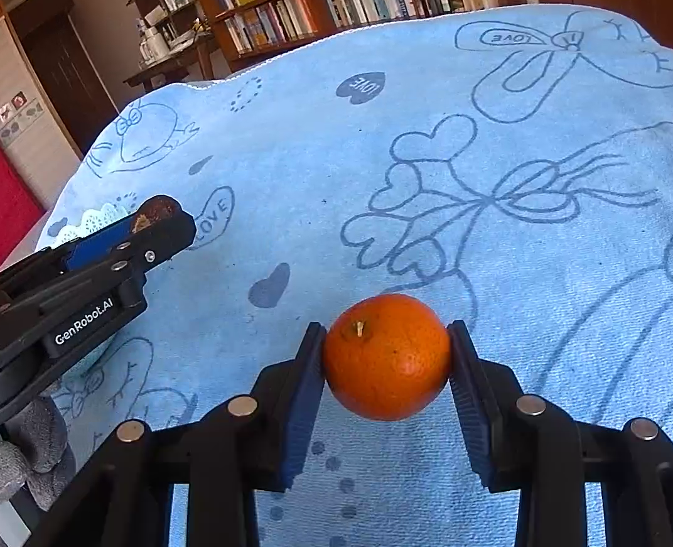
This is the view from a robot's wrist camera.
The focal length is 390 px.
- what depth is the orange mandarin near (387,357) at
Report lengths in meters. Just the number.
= 0.099
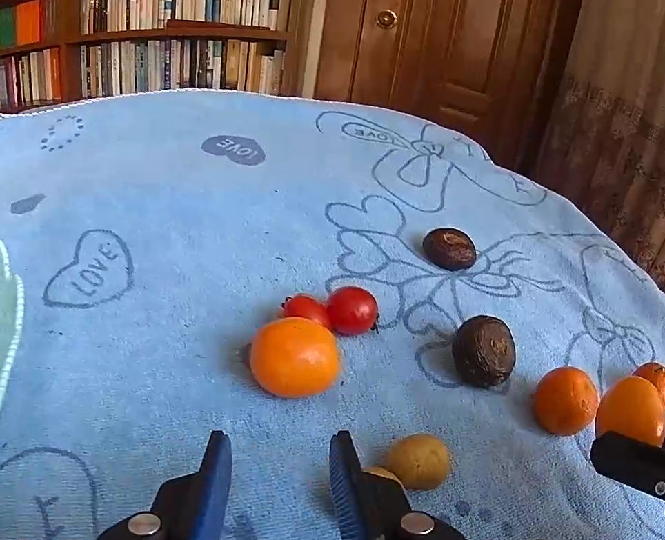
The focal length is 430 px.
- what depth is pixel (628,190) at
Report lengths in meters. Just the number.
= 0.950
